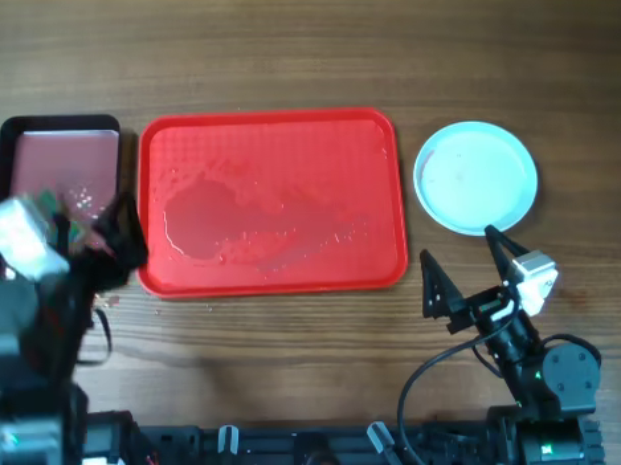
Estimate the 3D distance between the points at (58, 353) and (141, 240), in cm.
14.1
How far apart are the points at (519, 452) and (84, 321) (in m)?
0.469
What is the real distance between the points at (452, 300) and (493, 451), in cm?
19.9
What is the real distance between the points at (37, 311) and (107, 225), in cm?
11.9
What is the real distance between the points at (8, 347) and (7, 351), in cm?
0.5
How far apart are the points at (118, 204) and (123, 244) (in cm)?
5.2
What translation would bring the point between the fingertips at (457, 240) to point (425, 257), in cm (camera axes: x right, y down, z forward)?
-4.4, 2.0, -2.3
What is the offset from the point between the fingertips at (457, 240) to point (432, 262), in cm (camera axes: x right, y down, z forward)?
-3.9, 2.5, -3.5
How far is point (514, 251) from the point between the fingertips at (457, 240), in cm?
6.7
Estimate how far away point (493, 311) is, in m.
0.668
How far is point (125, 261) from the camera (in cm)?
62.3
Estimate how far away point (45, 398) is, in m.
0.515
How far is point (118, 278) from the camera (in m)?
0.612
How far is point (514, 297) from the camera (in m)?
0.688
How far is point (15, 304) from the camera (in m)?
0.490
